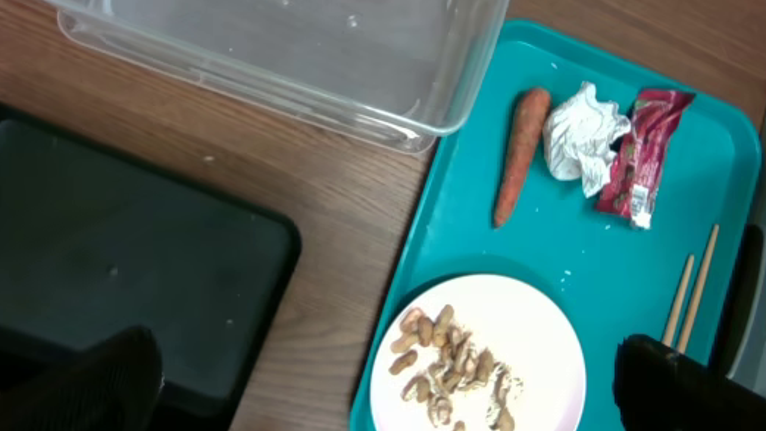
Check the distance from my fingertips to the red wrapper seen at (x=628, y=194). No need to be exact.
Answer: around 389 mm
The orange carrot seen at (x=532, y=106), left or right of the fingertips, and how much? No need to be exact.
Answer: right by 123 mm
Along the direction of approach, how far does the orange carrot seen at (x=532, y=106) lie ahead of the tips? No need to be exact.
Answer: around 326 mm
